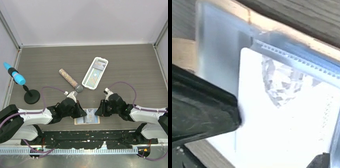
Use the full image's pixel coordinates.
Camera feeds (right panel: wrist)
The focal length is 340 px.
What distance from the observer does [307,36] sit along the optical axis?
15.9cm

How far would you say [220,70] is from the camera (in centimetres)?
22.0

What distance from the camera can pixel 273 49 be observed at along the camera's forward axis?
0.162 meters

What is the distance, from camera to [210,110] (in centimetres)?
17.2

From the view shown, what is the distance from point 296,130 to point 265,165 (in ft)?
0.117

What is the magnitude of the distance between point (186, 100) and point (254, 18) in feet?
0.184

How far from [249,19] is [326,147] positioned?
8.4cm

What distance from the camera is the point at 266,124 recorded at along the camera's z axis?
0.560 ft

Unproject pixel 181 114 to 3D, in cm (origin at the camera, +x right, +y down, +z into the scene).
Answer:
(-3.4, 1.5, 17.5)

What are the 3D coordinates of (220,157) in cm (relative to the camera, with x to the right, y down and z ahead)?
(-2.5, 5.3, 25.6)

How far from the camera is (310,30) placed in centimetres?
16.1

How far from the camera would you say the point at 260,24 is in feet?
0.611

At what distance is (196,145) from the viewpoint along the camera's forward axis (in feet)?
0.935

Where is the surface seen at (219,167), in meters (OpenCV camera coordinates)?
(-0.026, 0.062, 0.262)

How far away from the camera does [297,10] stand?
16.6 centimetres

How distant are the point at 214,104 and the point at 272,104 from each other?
2.8 cm

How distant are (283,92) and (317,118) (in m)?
0.021
